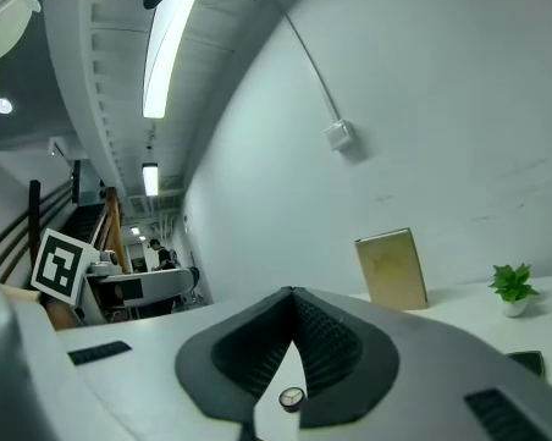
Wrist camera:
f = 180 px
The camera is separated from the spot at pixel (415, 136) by 16.5 inches.
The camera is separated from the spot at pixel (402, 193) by 19.5 inches.
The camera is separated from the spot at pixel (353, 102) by 21.6 inches.
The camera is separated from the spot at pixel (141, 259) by 199.3 inches.
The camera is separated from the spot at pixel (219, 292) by 105.9 inches.
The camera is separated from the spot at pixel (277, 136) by 36.5 inches.
